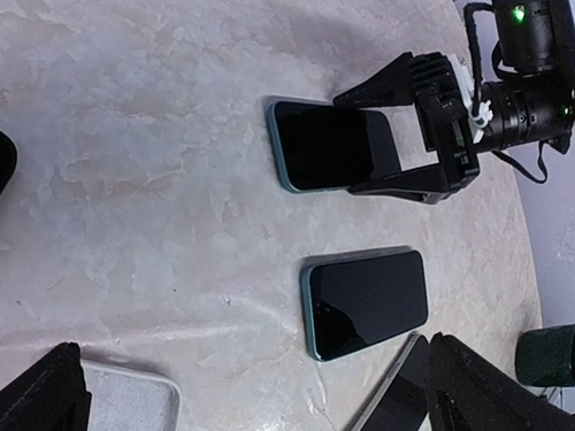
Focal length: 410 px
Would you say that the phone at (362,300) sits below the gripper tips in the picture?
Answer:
No.
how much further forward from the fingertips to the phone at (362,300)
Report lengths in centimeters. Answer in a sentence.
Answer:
The approach-axis offset between the TCP and the phone at (362,300) is 15.6 cm.
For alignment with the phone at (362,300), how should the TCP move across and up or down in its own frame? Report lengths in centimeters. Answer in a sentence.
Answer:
It's 8.6 cm right and 13.5 cm down in the gripper's frame.
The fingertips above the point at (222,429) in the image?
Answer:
Yes.
